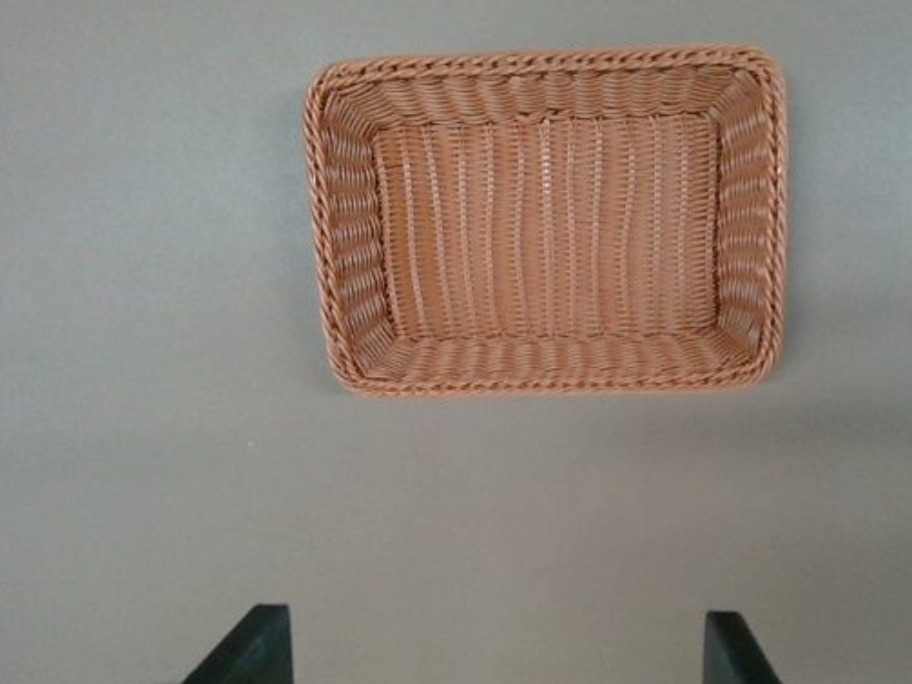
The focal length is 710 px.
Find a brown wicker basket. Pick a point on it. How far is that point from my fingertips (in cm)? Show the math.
Where the fingertips would meet: at (500, 649), depth ≈ 16.4 cm
Brown wicker basket: at (541, 220), depth ≈ 56.9 cm
Forward = object depth - fingertip depth = 56.9 - 16.4 = 40.5 cm
Right of the fingertips ≈ 0.8 cm
Down from the fingertips ≈ -19.4 cm
Total distance = √(forward² + right² + down²) = √(40.5² + 0.8² + (-19.4)²) = 44.9 cm
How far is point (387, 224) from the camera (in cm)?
57.0
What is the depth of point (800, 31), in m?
0.54
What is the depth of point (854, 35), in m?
0.54
